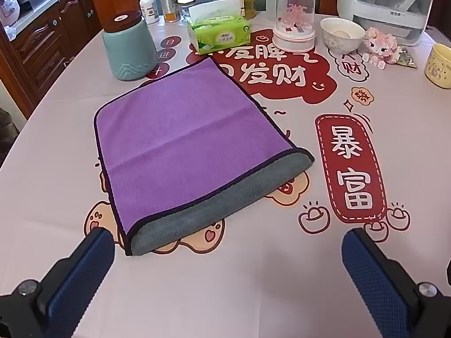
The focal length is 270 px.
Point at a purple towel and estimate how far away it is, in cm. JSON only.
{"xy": [183, 136], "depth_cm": 45.3}
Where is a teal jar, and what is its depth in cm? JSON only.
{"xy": [129, 48], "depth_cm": 51.4}
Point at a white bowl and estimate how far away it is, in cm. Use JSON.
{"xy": [341, 34], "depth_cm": 57.5}
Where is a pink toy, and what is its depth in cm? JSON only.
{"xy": [382, 48], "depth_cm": 52.5}
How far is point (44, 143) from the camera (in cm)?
48.0
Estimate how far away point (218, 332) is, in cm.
26.9
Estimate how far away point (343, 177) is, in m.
0.386
